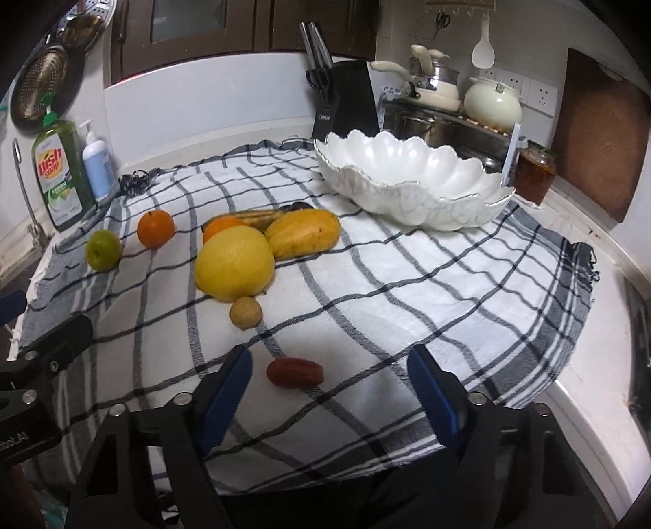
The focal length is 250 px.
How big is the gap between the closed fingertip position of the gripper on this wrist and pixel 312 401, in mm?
41

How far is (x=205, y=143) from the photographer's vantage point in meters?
0.47

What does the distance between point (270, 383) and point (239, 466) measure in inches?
2.32

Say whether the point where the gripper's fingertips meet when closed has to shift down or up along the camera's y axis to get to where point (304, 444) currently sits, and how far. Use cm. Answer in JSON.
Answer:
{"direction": "down", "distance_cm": 6.8}

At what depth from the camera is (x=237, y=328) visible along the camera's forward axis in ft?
0.57

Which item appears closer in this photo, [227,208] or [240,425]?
[240,425]

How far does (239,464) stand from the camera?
0.11m

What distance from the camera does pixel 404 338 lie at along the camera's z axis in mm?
176

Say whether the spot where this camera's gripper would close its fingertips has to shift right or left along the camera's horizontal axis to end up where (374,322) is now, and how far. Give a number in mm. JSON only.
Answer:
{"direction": "right", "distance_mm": 33}

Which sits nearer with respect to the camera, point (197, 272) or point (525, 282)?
point (197, 272)

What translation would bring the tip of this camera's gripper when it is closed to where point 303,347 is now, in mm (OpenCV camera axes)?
(-19, 9, 38)

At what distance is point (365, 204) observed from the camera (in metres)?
0.26

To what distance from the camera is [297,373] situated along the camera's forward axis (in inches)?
5.46

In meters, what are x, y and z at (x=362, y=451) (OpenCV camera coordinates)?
(0.026, 0.132, 0.160)

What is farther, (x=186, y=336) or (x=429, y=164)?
(x=429, y=164)

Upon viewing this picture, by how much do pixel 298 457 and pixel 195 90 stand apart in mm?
650

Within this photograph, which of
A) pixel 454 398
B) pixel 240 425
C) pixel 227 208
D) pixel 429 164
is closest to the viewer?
pixel 454 398

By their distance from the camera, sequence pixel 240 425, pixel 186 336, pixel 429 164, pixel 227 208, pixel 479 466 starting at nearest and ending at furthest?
pixel 479 466 → pixel 240 425 → pixel 186 336 → pixel 227 208 → pixel 429 164

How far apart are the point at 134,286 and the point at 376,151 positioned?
417mm

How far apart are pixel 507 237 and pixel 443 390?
1.069 ft

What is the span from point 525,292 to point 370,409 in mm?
210

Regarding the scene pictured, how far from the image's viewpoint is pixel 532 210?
410mm

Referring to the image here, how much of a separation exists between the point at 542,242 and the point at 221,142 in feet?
2.23

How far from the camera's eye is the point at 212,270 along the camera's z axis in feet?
0.53

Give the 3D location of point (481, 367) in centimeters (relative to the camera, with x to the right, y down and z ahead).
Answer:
(12.6, 7.2, 17.1)

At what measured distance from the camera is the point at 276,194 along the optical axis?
0.33 metres

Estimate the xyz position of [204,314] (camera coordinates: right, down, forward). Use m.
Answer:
(-0.099, 0.028, 0.180)
